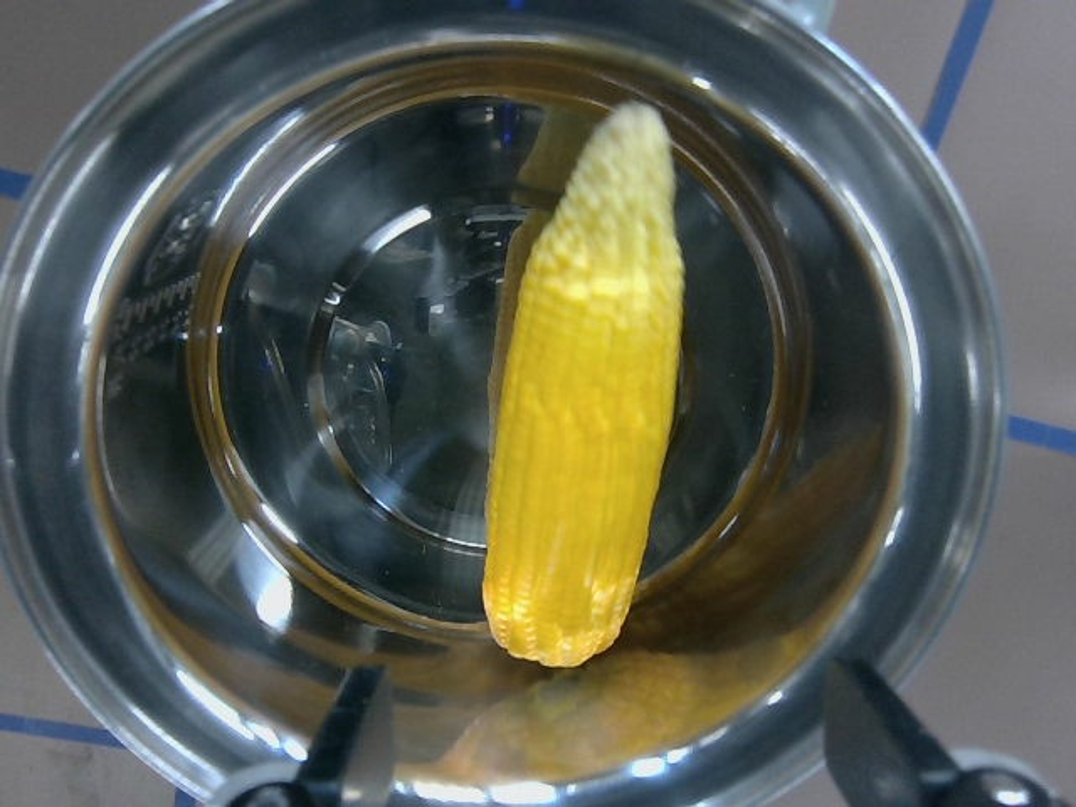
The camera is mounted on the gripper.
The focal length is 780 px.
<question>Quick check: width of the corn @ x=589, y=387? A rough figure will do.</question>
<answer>about 0.05 metres</answer>
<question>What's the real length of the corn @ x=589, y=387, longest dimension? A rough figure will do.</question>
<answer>about 0.16 metres</answer>
